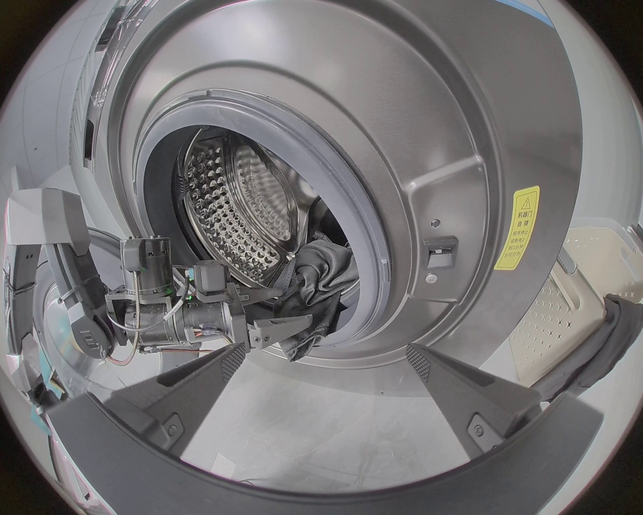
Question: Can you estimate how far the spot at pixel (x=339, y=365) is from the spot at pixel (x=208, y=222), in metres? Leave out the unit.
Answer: 0.438

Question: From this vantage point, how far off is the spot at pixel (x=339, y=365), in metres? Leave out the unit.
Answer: 0.258

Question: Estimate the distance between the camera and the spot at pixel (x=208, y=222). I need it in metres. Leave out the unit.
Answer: 0.392

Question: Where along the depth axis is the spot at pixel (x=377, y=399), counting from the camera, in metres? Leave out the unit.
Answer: 0.356

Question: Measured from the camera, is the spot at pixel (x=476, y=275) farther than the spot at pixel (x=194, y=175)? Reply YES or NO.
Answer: NO

